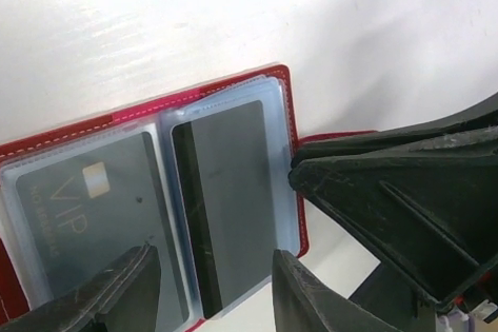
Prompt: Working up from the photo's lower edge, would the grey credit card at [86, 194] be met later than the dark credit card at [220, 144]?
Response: no

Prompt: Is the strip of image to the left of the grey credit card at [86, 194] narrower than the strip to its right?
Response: yes

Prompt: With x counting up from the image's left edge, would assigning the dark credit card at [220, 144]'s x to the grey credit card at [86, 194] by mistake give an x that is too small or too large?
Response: too large

